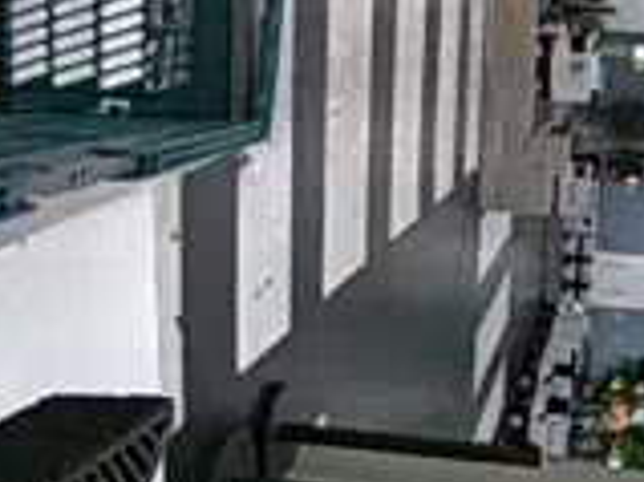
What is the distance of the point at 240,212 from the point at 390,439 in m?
0.897

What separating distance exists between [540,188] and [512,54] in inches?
45.16

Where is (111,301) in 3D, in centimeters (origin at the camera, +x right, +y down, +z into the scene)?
(-13.8, 3.9, 64.2)

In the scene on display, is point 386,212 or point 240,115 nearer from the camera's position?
point 240,115

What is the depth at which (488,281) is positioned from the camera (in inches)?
295.05

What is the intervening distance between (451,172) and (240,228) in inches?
121.09

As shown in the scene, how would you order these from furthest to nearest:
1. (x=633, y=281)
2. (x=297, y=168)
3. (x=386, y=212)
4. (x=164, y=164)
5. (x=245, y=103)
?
1. (x=633, y=281)
2. (x=386, y=212)
3. (x=297, y=168)
4. (x=245, y=103)
5. (x=164, y=164)

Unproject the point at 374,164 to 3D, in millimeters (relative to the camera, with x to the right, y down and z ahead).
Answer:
(238, -339, 3880)

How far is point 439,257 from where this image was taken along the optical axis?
540.5cm

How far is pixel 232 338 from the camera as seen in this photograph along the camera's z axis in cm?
269.7

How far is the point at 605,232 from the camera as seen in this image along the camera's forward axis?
13268 mm

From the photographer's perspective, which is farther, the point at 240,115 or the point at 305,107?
the point at 305,107

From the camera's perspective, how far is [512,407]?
9262 millimetres

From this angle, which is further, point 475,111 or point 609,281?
point 609,281

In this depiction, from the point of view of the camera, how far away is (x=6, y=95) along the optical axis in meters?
0.497

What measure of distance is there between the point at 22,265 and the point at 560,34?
8624 mm

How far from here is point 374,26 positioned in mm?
3680

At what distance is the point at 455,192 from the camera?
5695 millimetres

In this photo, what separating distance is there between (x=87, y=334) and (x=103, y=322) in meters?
0.020

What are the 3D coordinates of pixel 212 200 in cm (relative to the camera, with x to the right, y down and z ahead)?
(-28.0, -11.4, 246.7)

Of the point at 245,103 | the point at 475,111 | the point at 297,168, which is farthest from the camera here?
the point at 475,111

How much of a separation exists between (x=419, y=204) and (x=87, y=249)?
13.950 feet

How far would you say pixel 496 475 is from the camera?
3.100m
